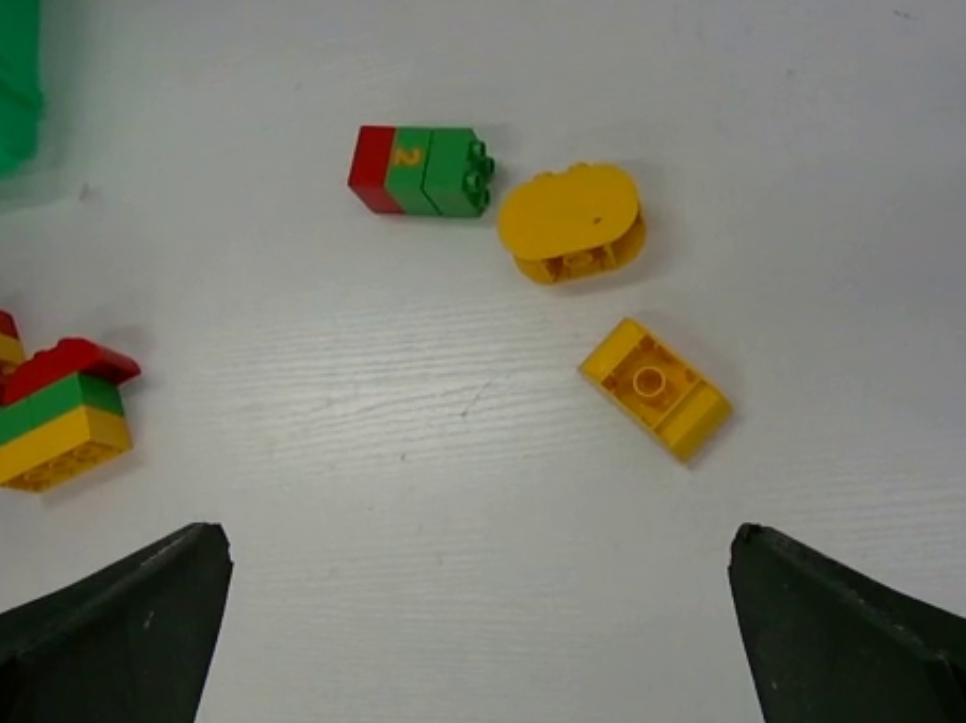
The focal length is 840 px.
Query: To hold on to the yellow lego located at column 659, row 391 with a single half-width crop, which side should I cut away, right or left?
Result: left
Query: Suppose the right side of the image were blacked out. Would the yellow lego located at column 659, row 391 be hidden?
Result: yes
